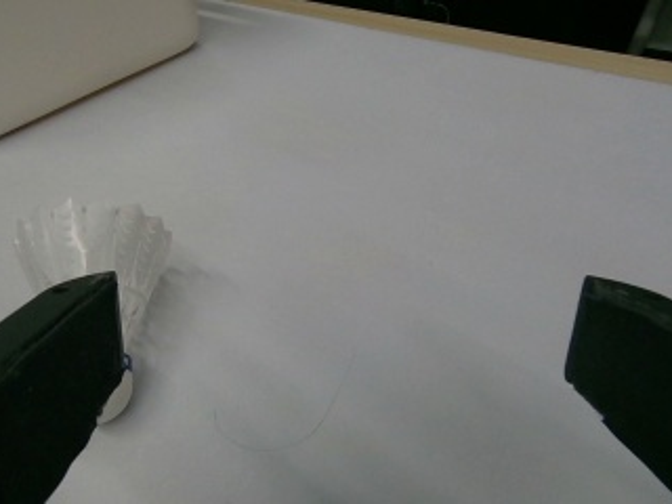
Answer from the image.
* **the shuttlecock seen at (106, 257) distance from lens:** 16.8 centimetres
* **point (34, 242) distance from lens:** 16.6 centimetres
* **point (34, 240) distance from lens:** 16.6 centimetres
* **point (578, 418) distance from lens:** 16.1 centimetres
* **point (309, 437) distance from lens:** 16.0 centimetres
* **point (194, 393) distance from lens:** 17.3 centimetres
